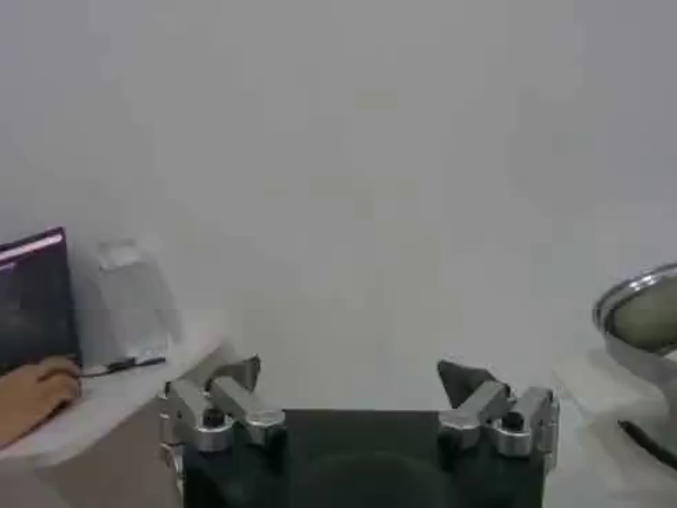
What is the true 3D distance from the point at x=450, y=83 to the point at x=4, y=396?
About 0.713 metres
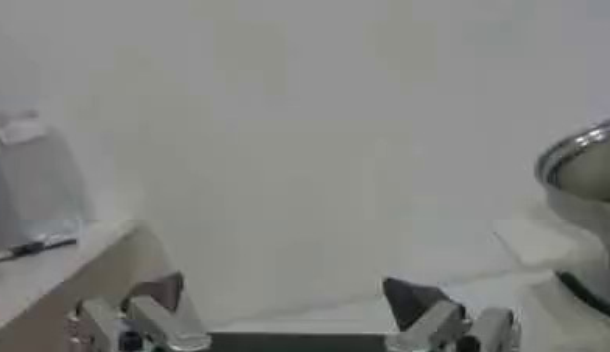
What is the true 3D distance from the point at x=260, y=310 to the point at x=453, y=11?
About 0.518 metres
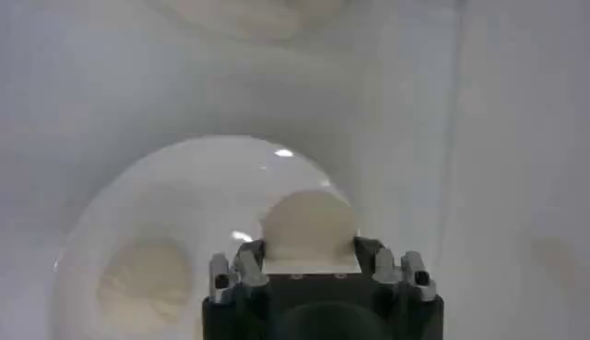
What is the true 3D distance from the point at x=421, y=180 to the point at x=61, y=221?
About 0.425 metres
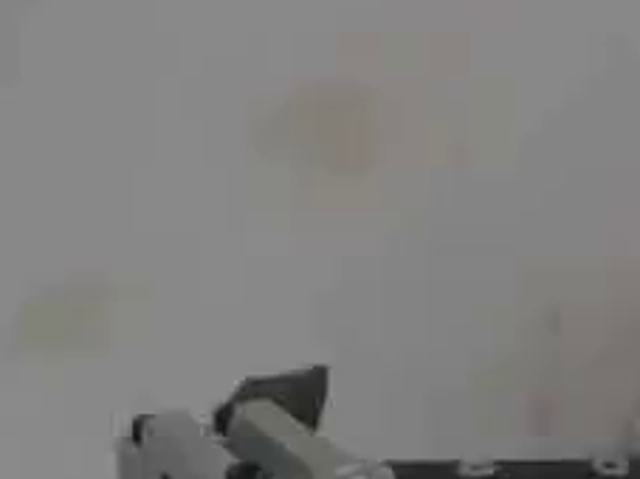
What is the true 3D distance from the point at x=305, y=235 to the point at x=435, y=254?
About 0.099 metres
